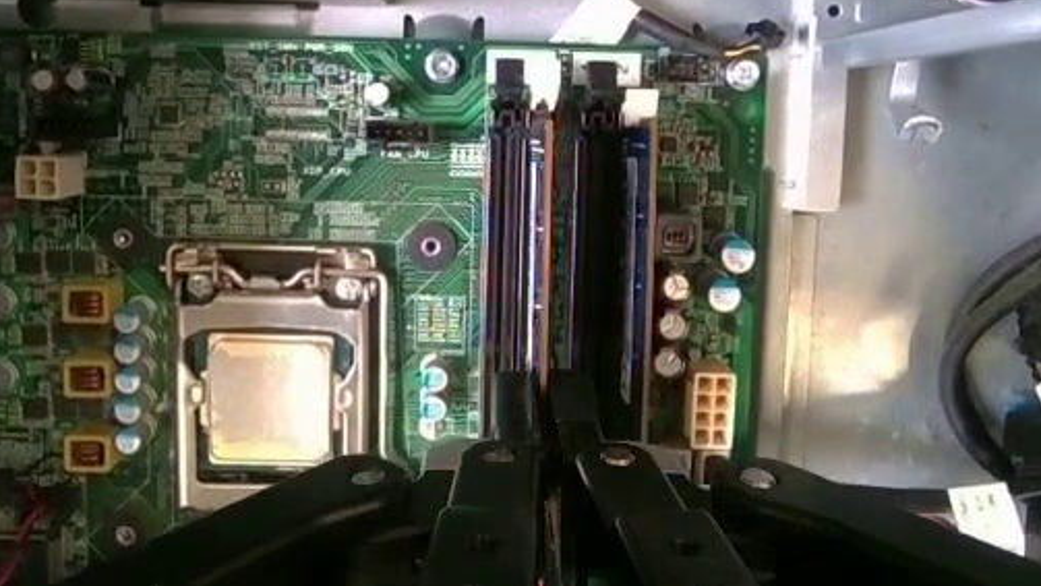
[INFO] the square silver processor @ (268, 413) est. width: 3 cm
[INFO] measured depth of the green motherboard: 20 cm
